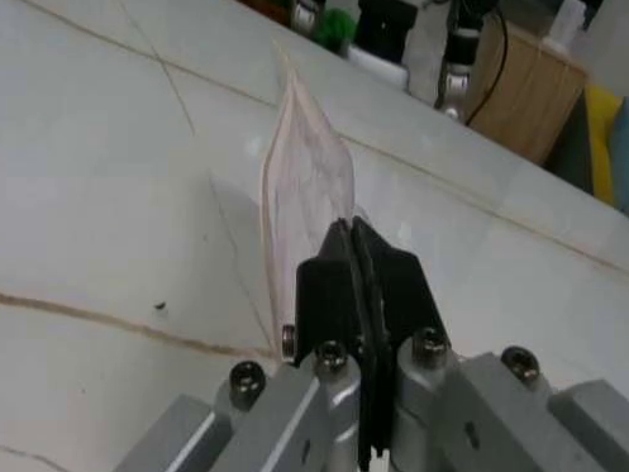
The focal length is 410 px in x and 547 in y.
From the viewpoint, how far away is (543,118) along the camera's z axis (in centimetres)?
196.2

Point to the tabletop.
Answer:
[20,175]

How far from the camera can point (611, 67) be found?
197.2 centimetres

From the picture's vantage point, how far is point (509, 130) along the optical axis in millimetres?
1987

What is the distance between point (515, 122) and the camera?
1974mm

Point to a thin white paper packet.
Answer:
(304, 195)

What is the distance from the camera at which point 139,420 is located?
0.600ft

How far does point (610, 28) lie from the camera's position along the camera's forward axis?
1.936 meters

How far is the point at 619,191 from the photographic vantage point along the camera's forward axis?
5.862 ft
